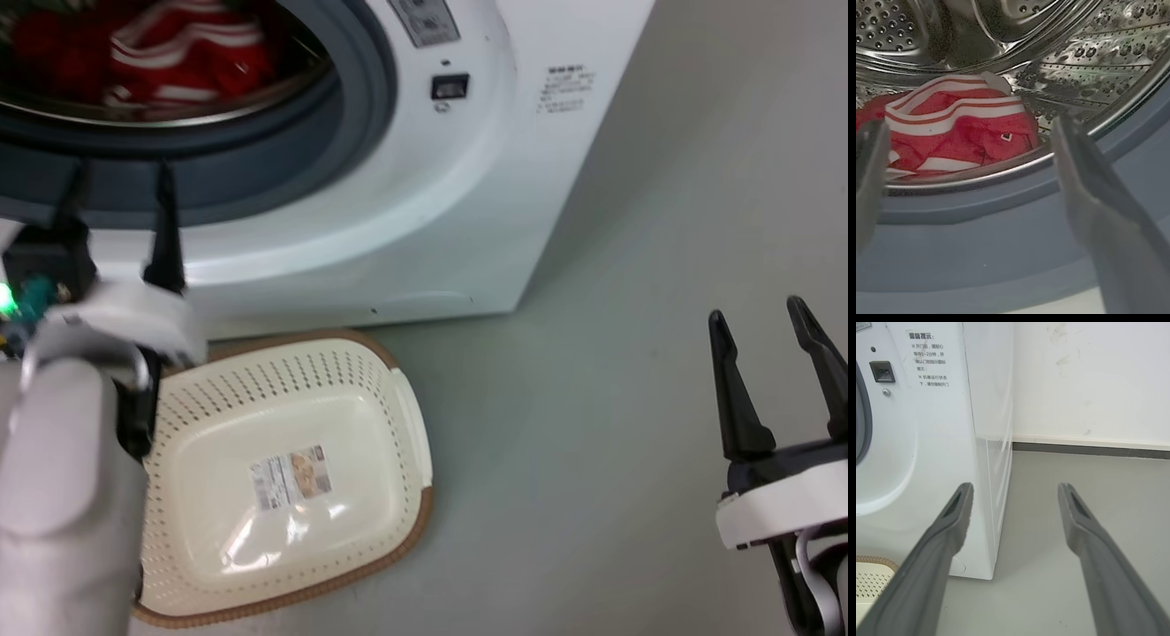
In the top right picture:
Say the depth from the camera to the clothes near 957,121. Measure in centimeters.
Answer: 36.7 centimeters.
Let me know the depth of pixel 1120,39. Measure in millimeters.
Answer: 473 millimeters.
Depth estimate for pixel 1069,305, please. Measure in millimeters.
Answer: 255 millimeters.
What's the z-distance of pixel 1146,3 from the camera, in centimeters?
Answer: 44.9 centimeters.
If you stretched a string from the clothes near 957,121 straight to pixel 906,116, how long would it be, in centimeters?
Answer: 4.9 centimeters.
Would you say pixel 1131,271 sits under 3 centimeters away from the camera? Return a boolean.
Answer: False
